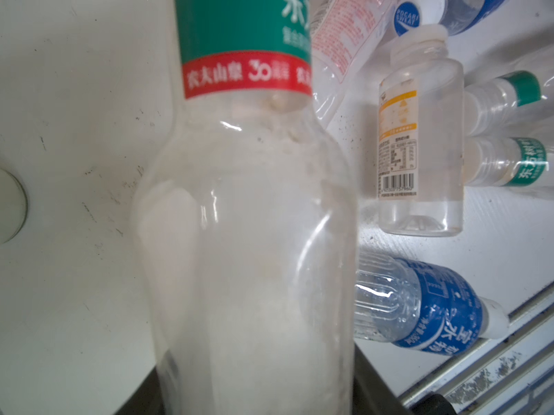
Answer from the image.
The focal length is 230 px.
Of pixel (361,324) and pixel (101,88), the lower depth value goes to pixel (361,324).
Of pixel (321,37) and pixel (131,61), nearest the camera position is pixel (321,37).
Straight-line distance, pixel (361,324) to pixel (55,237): 258mm.
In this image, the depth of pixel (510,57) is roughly 239mm.
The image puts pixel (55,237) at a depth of 191mm.
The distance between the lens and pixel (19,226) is 184mm.
